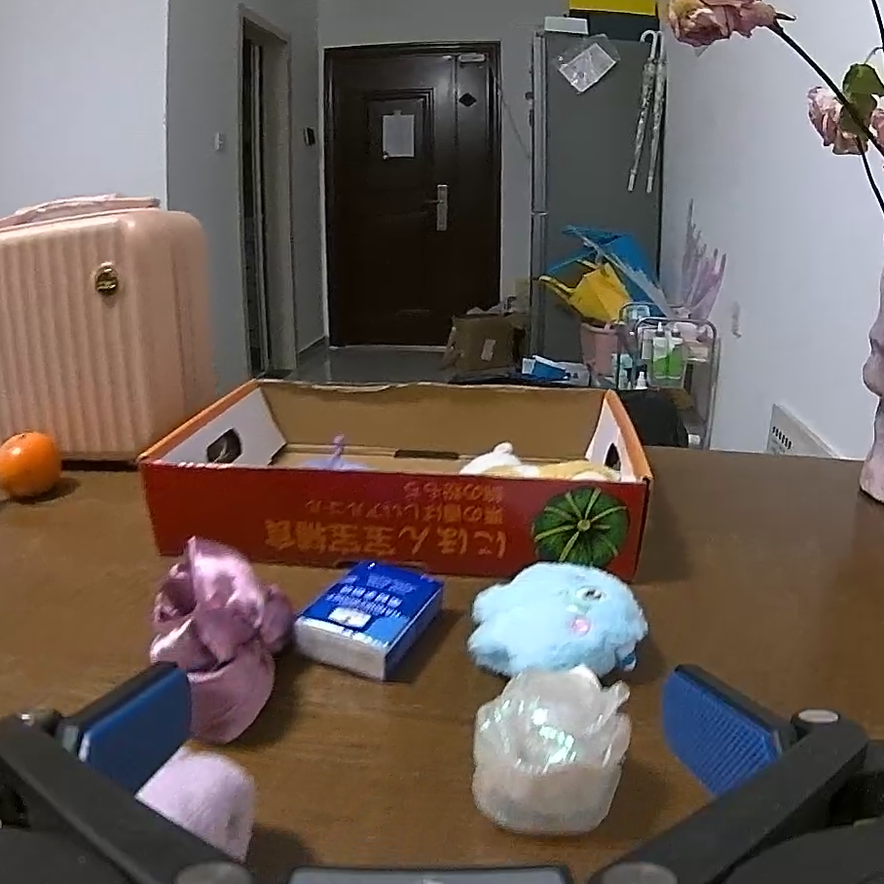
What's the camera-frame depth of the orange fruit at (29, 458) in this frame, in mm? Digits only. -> 568
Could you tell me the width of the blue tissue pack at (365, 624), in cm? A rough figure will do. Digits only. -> 6
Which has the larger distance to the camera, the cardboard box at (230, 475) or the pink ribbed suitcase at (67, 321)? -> pink ribbed suitcase
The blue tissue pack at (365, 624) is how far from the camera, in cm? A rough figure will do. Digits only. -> 36
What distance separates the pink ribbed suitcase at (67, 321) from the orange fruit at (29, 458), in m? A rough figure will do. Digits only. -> 0.13
